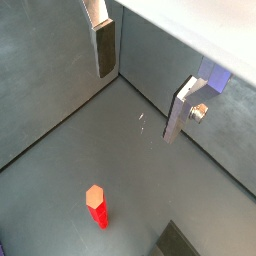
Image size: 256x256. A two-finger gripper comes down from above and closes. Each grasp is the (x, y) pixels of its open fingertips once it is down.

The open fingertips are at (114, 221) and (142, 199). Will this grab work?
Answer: No

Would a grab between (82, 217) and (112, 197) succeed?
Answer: Yes

